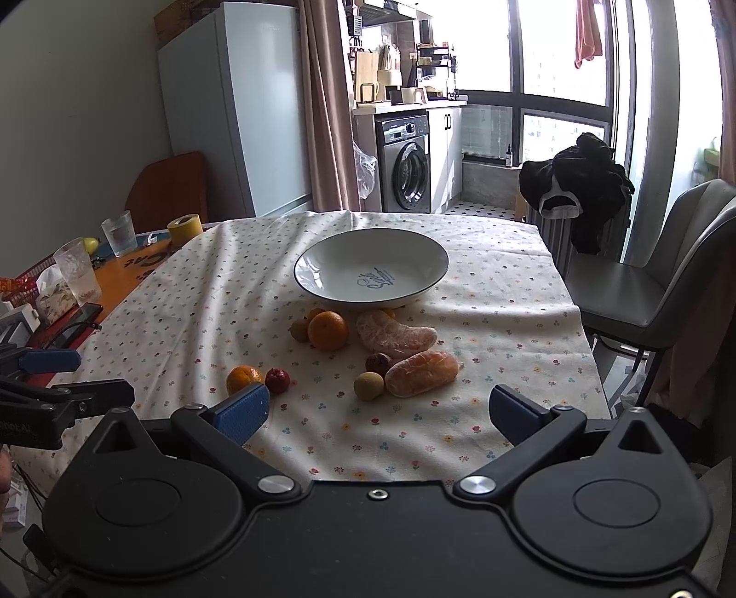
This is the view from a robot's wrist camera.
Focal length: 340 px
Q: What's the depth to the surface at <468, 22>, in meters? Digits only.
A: 2.11
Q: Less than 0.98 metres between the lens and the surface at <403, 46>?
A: Nope.
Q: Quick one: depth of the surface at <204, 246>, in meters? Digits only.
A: 0.64
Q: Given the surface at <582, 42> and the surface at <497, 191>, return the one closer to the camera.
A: surface at <582, 42>
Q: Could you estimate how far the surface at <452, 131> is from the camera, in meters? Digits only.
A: 2.47
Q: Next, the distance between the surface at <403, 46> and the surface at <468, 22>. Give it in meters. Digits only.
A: 0.63
